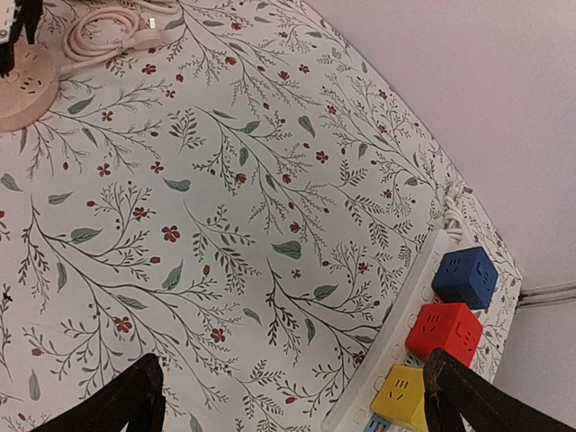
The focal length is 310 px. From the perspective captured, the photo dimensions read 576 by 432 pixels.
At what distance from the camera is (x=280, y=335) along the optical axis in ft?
0.95

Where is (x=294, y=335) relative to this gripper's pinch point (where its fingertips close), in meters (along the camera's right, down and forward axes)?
(0.004, 0.070, 0.203)

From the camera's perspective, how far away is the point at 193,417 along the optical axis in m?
0.23

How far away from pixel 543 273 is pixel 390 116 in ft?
1.55

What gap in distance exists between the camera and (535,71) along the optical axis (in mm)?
302

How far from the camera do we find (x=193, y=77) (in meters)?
0.33

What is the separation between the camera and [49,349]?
0.20 m

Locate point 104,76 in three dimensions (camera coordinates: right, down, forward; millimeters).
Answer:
(-210, -156, 281)

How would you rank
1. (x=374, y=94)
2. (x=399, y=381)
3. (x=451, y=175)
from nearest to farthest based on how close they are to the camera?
(x=399, y=381)
(x=374, y=94)
(x=451, y=175)

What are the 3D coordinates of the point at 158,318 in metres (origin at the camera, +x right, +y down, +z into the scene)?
(-0.117, 0.093, 0.248)

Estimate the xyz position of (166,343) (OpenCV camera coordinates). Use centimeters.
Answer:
(-11.0, 11.6, 24.4)

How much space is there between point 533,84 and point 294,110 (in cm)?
35.4

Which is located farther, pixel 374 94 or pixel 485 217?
pixel 485 217

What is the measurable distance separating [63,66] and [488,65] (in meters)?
0.56

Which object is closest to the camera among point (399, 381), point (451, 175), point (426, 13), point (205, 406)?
point (205, 406)

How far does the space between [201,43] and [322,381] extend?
431 mm

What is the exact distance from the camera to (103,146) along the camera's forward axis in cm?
26.5

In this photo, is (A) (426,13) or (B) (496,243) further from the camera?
(B) (496,243)

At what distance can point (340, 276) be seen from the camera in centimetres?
33.8

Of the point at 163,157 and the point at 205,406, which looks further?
the point at 163,157

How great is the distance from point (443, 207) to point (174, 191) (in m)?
0.40

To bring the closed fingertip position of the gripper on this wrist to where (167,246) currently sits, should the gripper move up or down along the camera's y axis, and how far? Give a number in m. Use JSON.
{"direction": "up", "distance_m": 0.023}

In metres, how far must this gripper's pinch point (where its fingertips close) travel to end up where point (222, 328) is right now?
0.20

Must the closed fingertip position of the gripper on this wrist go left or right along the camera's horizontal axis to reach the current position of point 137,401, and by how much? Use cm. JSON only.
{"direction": "left", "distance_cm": 4.7}

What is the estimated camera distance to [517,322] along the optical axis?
0.53 meters

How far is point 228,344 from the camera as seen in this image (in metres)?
0.27

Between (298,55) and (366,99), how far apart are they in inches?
4.91
